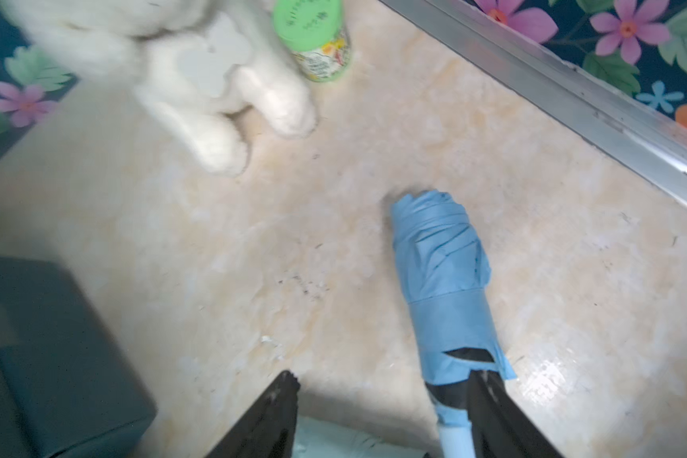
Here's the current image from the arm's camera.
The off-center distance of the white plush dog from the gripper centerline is 5.7 inches left.
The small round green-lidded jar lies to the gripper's left.
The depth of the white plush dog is 7.8 inches.
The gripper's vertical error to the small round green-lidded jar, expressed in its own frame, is 5.5 inches up.
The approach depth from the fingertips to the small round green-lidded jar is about 9.4 inches.
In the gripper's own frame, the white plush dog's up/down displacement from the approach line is 4.2 inches up.
